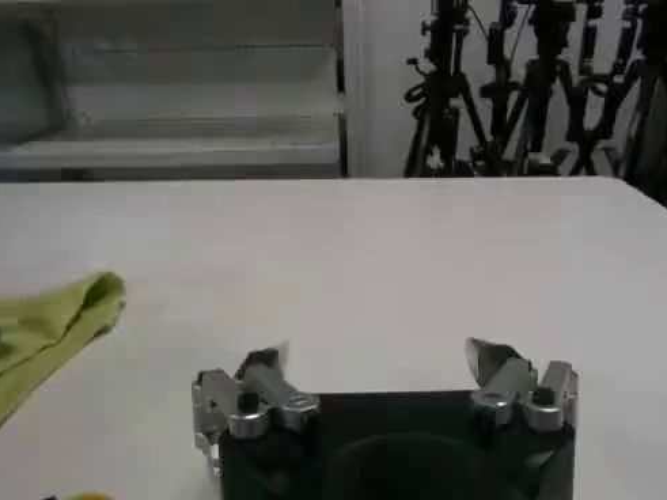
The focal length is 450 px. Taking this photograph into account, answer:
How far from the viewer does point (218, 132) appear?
128.6 centimetres

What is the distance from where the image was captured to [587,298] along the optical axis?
13.69 inches

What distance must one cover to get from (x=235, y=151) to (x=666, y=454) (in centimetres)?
103.2

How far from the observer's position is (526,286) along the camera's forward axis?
0.37 m

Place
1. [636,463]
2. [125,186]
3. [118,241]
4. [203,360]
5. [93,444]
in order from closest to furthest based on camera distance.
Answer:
[636,463] < [93,444] < [203,360] < [118,241] < [125,186]

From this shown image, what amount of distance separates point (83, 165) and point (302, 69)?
0.65 meters

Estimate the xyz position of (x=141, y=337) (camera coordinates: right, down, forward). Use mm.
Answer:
(-139, 64, 339)

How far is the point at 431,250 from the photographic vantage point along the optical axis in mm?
440

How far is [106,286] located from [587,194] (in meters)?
0.55

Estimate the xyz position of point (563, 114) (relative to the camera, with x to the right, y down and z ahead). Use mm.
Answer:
(640, -376, 1206)

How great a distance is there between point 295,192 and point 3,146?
1.06 meters

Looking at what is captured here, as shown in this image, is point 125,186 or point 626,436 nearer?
point 626,436

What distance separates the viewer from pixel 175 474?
229mm

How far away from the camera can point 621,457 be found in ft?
0.71

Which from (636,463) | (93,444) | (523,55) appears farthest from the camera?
(523,55)

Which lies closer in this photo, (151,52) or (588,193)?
(588,193)

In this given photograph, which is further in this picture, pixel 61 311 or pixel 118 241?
pixel 118 241

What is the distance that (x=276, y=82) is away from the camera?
1.38 meters

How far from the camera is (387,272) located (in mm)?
405

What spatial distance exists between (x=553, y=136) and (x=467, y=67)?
0.32 m

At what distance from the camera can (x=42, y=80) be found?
140.9 cm

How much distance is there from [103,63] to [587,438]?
1.59 metres

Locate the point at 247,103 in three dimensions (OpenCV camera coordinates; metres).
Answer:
(-0.261, -0.449, 1.421)
